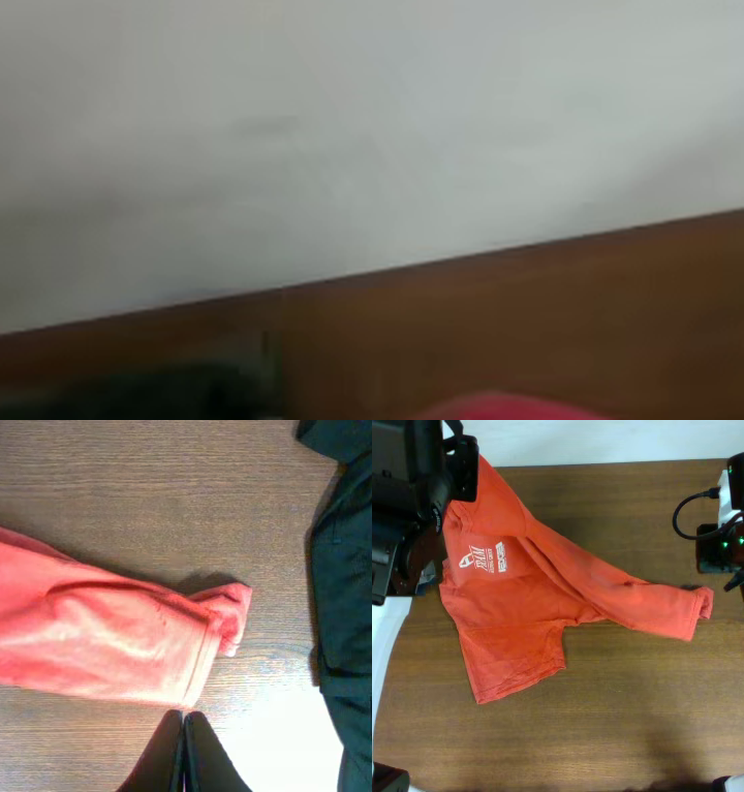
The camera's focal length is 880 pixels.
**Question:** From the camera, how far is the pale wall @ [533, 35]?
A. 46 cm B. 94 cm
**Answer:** A.

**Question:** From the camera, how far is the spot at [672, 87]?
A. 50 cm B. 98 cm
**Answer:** A.

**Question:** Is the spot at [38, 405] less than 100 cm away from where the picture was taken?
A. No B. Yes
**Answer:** B.

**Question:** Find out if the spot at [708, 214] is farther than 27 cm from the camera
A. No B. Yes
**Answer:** B.

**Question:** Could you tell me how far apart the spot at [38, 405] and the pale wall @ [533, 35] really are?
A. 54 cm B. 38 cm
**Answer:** B.

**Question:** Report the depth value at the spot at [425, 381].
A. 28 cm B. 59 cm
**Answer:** B.

